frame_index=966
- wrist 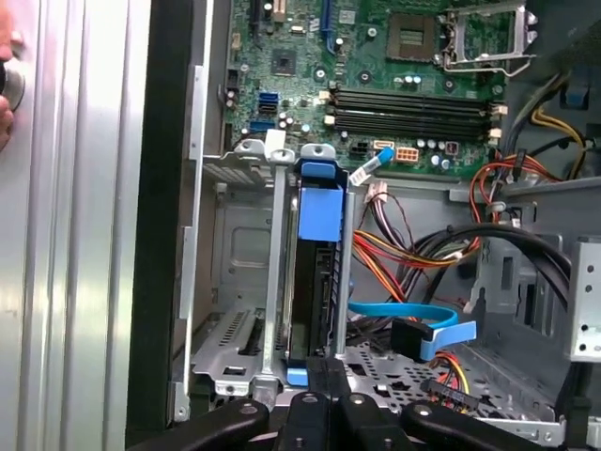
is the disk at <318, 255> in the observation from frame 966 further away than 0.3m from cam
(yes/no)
No
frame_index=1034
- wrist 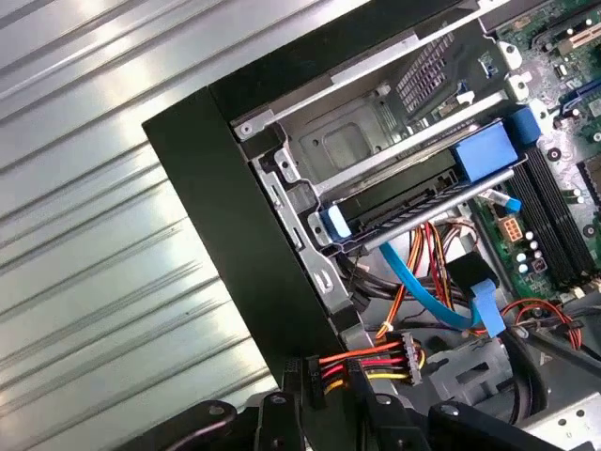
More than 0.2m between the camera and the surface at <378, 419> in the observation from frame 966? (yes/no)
No
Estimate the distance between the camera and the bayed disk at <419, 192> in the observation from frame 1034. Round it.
0.19m
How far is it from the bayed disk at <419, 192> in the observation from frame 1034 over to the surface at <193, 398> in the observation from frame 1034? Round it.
0.29m
